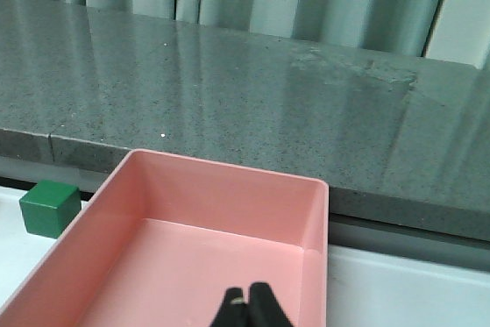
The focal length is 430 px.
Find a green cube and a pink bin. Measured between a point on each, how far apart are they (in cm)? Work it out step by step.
Green cube: at (50, 205), depth ≈ 50.2 cm
Pink bin: at (120, 300), depth ≈ 45.3 cm
Difference in the image plane ≈ 13.7 cm
Depth difference = 50.2 - 45.3 = 4.9 cm
Distance = √(difference in the image plane² + depth difference²) = √(13.7² + 4.9²) = 14.5 cm
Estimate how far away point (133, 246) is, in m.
0.52
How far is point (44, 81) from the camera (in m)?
0.66
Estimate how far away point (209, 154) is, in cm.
54.1
